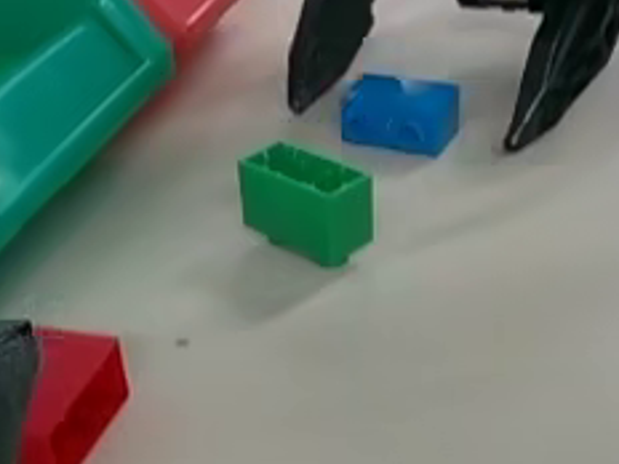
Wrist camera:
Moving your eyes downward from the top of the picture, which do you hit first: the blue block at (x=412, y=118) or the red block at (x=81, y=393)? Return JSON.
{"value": "the blue block"}
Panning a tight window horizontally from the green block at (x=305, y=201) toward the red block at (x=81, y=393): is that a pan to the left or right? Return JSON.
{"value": "left"}
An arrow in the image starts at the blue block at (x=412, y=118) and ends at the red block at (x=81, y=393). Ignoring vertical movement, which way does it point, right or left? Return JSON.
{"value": "left"}
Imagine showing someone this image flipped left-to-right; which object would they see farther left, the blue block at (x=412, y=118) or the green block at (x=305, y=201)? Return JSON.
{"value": "the blue block"}
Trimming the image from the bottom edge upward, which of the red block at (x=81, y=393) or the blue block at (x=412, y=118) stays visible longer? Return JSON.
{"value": "the blue block"}
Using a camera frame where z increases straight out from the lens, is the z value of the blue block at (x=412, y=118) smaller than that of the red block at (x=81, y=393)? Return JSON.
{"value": "no"}
